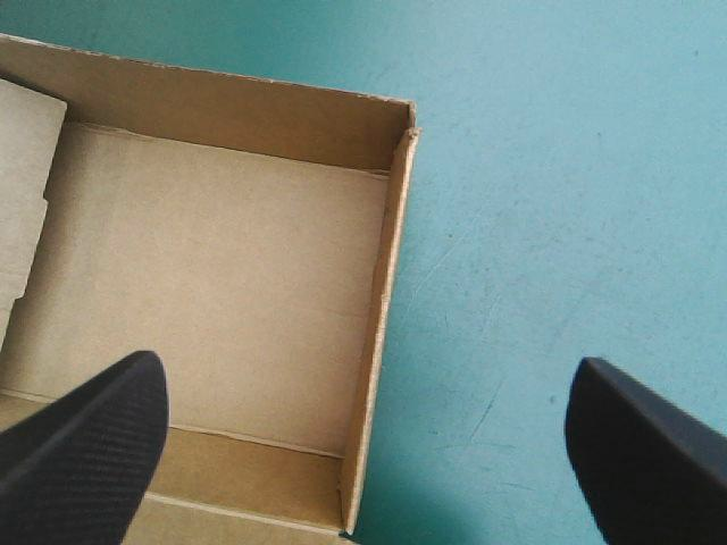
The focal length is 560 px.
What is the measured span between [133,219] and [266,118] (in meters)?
0.122

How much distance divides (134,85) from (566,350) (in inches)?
11.24

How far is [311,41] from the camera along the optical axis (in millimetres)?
377

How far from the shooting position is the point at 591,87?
0.368m

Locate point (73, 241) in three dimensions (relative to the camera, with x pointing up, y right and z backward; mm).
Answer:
(3, -182, -356)

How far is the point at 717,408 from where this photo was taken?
336 mm

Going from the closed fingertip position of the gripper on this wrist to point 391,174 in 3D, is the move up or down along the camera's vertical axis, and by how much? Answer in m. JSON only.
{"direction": "up", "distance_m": 0.076}

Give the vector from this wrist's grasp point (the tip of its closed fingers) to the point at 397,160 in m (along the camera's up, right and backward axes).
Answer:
(0.078, 0.017, -0.176)

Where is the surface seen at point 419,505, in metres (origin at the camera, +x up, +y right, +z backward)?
(-0.151, 0.034, -0.330)

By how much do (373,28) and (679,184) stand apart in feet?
0.725

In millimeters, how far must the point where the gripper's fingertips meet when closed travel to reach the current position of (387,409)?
226

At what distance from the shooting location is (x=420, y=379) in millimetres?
341

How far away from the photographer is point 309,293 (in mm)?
350

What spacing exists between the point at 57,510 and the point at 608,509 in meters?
0.093

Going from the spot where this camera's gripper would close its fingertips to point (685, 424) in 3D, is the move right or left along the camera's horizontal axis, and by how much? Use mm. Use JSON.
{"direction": "right", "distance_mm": 51}

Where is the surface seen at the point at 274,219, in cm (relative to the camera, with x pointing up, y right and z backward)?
(1.7, -5.6, -35.7)

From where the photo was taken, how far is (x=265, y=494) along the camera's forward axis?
257mm

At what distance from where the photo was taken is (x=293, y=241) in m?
0.355

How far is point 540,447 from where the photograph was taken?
33.4cm

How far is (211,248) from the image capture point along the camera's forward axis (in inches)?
13.97

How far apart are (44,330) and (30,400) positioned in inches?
1.64

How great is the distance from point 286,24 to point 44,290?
0.757 ft
